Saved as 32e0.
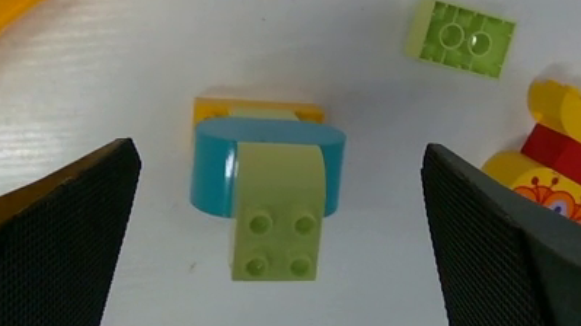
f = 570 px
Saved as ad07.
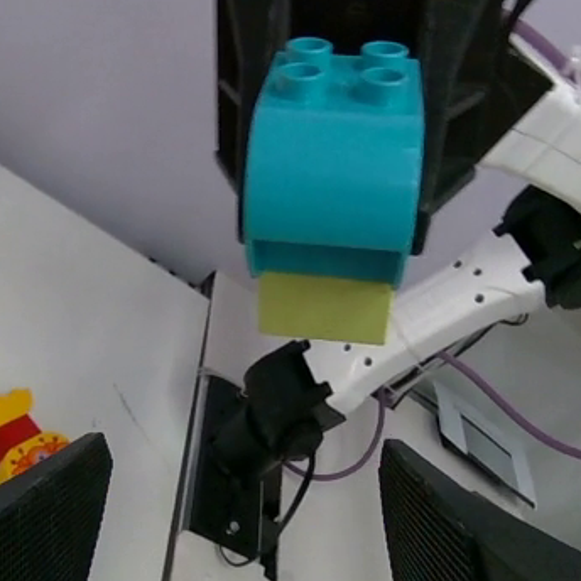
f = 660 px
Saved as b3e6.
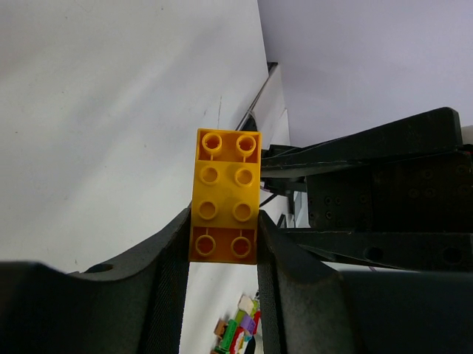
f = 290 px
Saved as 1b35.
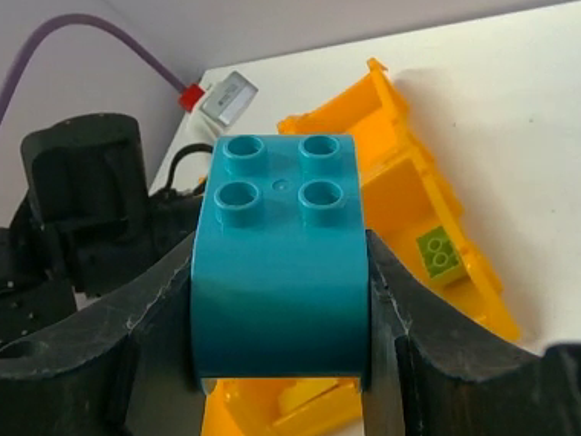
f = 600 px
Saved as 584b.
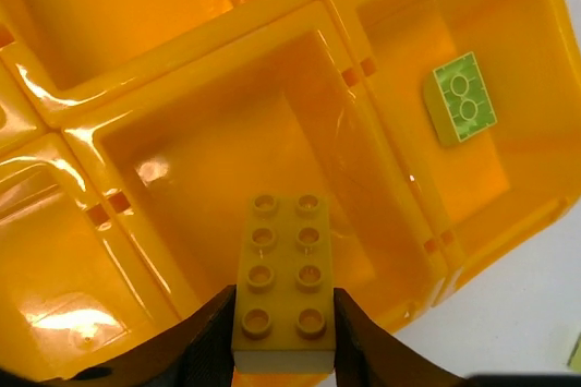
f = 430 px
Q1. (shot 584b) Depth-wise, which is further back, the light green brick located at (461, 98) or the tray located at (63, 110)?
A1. the light green brick

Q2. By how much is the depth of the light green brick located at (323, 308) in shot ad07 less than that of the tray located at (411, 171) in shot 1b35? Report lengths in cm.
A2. 38.6 cm

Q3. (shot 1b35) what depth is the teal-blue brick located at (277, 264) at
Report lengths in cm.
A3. about 11.6 cm

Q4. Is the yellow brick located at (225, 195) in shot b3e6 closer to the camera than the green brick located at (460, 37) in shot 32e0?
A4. yes

